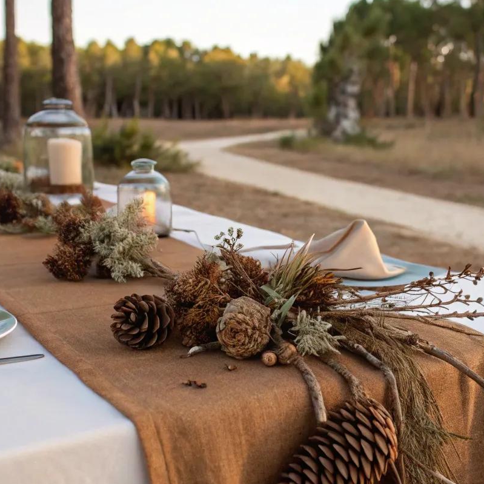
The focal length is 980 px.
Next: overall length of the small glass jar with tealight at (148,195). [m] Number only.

0.146

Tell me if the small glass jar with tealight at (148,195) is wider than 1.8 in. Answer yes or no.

yes

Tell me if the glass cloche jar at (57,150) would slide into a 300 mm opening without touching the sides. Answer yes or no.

yes

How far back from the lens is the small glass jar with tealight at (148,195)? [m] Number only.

1.757

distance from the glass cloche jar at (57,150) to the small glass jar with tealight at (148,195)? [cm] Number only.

46.0

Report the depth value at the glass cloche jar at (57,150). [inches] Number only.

84.0

